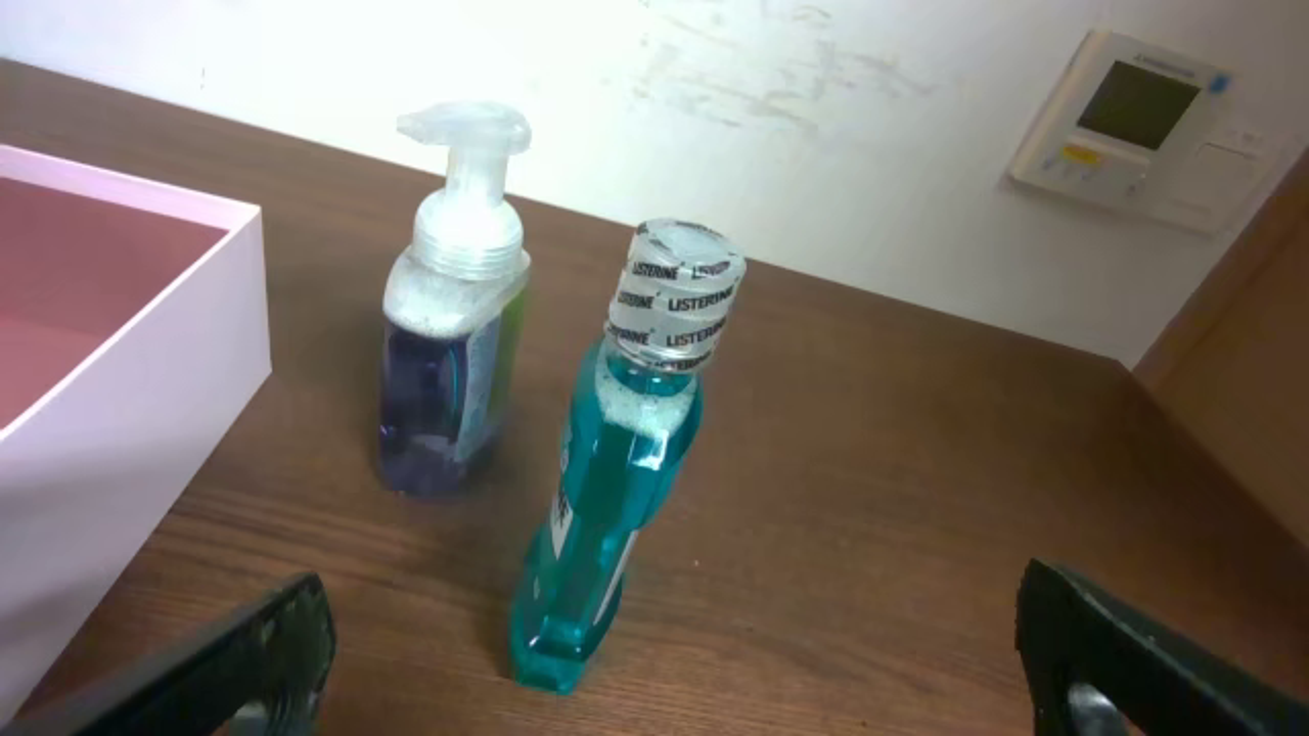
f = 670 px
Width of the blue mouthwash bottle at (635, 418) please. Measure in centimeters. Tell me briefly.
Answer: Just about 3.6 cm.
